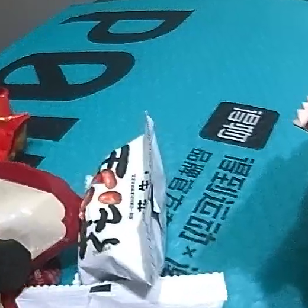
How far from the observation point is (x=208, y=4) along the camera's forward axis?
0.377 m

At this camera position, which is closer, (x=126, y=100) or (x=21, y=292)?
(x=21, y=292)

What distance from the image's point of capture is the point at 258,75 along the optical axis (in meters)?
0.248

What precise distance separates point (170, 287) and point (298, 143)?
4.54 inches

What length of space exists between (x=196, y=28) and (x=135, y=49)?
62mm

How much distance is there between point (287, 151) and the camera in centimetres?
18.6

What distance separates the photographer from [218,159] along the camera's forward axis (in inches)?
7.53

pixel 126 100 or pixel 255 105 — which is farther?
pixel 126 100

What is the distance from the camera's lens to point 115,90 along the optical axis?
27.3 cm

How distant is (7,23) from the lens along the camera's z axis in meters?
0.730

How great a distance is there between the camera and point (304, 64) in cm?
24.9

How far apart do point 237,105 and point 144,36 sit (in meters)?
0.156

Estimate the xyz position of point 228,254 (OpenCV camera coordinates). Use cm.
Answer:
(3.2, 4.1, 14.7)

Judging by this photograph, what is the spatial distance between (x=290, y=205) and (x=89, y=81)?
19.5 centimetres

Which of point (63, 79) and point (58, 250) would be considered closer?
point (58, 250)

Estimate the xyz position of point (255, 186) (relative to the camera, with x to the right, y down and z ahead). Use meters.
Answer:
(0.049, 0.014, 0.172)

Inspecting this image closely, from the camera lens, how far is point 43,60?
1.183 ft

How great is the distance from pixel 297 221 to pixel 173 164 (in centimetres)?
7.2

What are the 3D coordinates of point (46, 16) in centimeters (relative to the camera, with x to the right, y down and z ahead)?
(-20.2, -28.4, 67.5)

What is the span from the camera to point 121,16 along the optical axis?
40.5 centimetres

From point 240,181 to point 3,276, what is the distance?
0.117m

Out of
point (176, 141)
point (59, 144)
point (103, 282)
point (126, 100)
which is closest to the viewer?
point (103, 282)

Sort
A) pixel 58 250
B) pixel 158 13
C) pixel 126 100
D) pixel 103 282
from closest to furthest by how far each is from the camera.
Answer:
1. pixel 103 282
2. pixel 58 250
3. pixel 126 100
4. pixel 158 13
